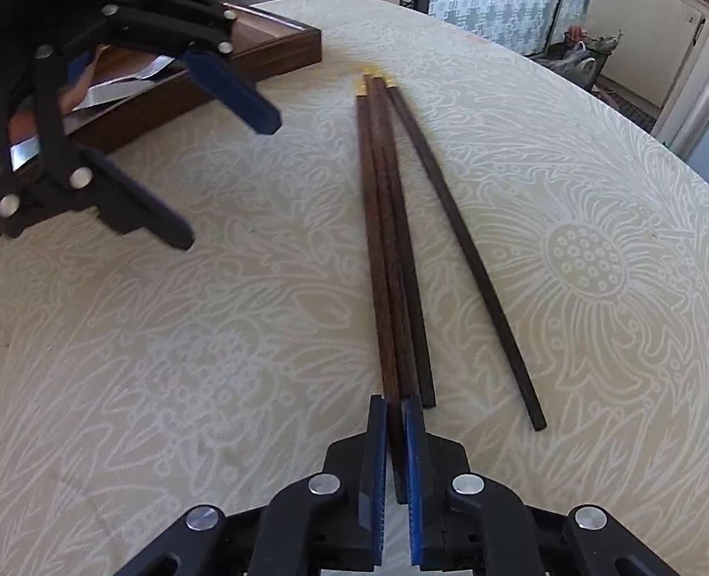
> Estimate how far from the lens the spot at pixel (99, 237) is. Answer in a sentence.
The camera is 0.17 m from the spot at pixel (99, 237).
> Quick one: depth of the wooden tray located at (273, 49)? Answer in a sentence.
Its depth is about 0.25 m.
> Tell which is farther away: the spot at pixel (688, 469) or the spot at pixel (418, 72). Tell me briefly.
The spot at pixel (418, 72), by depth.
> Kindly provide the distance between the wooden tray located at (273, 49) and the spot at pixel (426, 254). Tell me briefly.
approx 0.20 m
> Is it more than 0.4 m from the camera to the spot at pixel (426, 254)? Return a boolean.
False
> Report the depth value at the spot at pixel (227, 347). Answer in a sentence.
The camera is 0.14 m from the spot at pixel (227, 347).
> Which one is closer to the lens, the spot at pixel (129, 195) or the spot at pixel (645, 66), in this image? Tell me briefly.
The spot at pixel (129, 195), I think.
